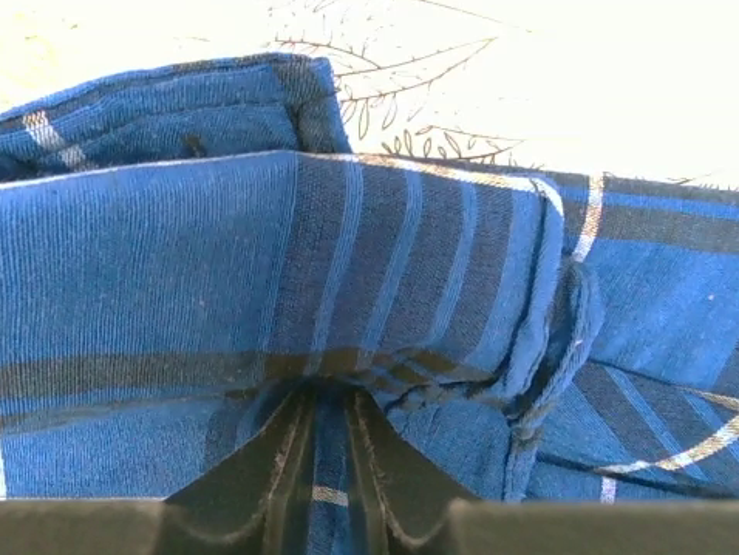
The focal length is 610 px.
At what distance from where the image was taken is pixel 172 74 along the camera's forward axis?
4.75 inches

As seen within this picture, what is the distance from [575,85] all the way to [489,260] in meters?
0.041

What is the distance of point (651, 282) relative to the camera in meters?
0.125

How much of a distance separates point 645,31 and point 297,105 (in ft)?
0.225

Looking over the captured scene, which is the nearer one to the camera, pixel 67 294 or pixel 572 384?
pixel 67 294

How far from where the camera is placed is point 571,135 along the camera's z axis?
131mm

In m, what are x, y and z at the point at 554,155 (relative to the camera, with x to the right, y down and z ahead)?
(0.039, -0.026, 0.133)

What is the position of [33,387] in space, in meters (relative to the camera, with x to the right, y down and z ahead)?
(-0.064, 0.021, 0.110)

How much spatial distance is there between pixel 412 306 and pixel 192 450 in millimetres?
54

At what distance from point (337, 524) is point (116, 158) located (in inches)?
3.60

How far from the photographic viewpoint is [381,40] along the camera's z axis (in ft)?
0.418

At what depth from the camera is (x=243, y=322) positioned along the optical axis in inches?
4.52

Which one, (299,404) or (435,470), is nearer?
(435,470)

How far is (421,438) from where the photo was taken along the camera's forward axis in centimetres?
13.0

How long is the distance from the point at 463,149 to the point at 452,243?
0.094 ft

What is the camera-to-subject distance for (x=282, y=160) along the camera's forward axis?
11.0 centimetres

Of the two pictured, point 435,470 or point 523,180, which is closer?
point 435,470

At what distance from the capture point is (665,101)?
0.416 feet

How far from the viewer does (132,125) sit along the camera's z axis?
12.1 cm

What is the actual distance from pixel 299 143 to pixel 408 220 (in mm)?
29

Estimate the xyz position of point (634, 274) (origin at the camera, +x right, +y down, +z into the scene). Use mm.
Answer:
(53, 0, 125)
